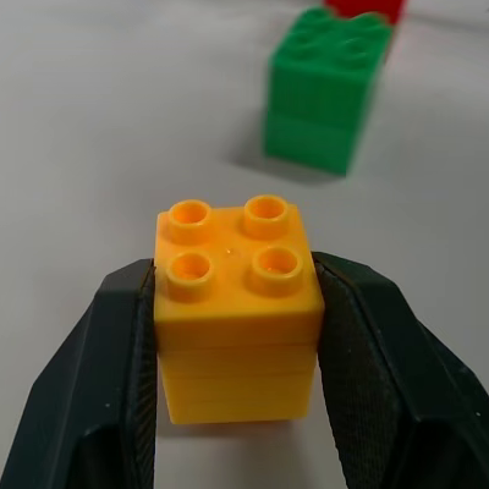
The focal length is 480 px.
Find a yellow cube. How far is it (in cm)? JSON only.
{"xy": [237, 325], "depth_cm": 8.5}
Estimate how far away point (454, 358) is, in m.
0.065
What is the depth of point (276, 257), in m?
0.091
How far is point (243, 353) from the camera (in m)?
0.091
